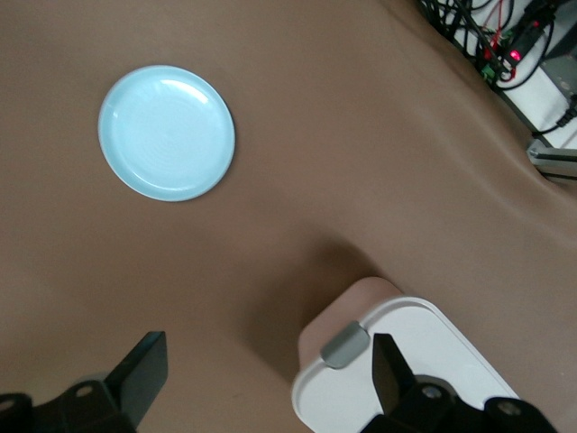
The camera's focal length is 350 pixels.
(1) Point to a blue plate.
Solution: (x=167, y=133)
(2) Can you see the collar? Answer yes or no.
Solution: No
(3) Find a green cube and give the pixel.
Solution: Green cube not found
